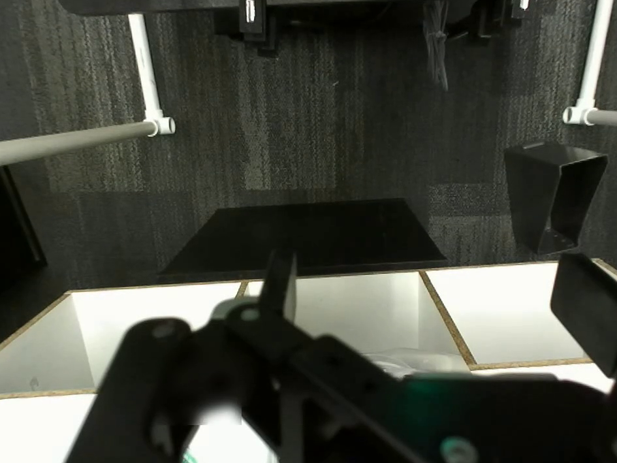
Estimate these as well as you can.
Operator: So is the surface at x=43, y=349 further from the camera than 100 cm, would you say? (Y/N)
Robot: N
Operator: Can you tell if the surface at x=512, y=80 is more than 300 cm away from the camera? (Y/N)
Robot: N
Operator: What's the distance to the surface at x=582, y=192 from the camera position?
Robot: 104.0 cm
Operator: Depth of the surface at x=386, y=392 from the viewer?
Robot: 8.1 cm
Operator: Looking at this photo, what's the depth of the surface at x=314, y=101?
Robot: 120.1 cm
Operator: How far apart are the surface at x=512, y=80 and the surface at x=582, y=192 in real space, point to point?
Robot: 33.4 cm
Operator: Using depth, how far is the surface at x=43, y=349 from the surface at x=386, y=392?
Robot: 78.8 cm
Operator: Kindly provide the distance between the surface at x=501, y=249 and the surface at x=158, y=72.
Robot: 100.4 cm
